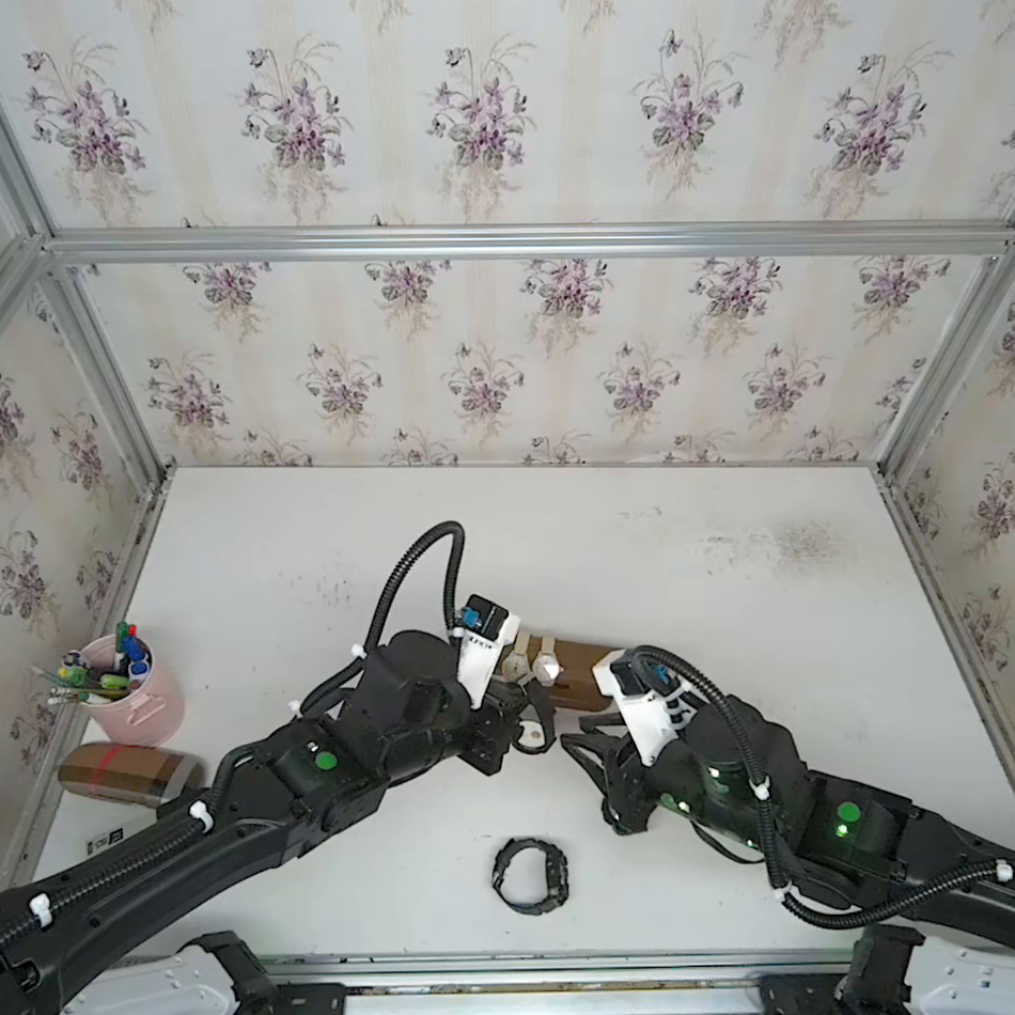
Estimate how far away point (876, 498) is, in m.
1.19
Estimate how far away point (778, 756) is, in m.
0.53
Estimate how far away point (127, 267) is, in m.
0.99
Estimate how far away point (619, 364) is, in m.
1.14
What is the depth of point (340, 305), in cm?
105.0
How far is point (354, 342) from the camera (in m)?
1.09
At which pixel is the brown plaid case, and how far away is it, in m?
(118, 774), 0.871 m
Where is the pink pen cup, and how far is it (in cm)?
(134, 700), 84.7 cm
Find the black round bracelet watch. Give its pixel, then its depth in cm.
(558, 867), 79.8 cm
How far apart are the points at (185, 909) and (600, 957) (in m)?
0.47
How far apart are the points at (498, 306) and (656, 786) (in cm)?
68.6
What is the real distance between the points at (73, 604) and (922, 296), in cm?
120.6
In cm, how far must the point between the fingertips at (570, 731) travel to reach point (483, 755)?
9.6
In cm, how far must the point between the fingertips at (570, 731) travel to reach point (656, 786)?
11.5
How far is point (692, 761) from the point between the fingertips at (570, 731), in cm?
13.5
